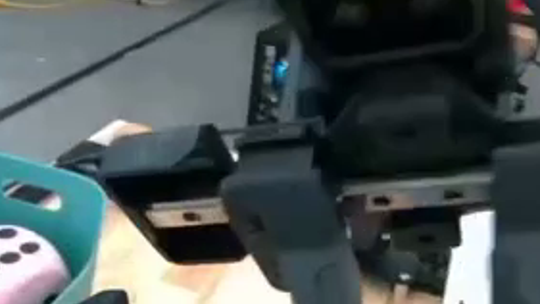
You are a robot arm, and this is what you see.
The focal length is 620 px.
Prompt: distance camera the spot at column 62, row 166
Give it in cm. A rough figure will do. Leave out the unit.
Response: 76

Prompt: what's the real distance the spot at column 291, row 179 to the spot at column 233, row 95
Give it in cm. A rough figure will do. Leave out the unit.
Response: 305

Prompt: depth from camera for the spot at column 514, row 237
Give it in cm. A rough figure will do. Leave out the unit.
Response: 14

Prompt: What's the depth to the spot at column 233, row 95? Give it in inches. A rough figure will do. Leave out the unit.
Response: 125

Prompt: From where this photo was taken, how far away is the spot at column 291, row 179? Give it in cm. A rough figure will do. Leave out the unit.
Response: 16

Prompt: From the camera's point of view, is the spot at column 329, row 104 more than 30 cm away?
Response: nope

